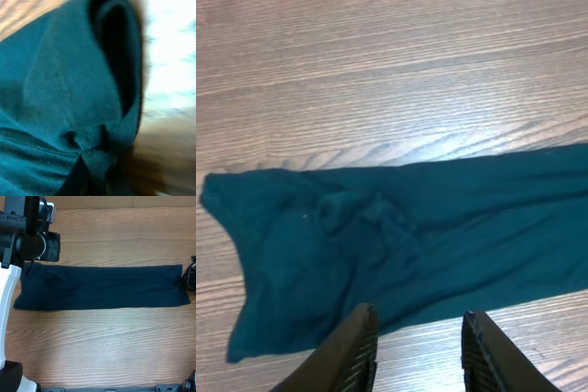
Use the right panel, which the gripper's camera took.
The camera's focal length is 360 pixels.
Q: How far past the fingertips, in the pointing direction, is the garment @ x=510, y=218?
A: About 0.291 m along the axis.
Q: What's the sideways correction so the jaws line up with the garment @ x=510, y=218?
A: 0.103 m right to line up with the garment @ x=510, y=218.
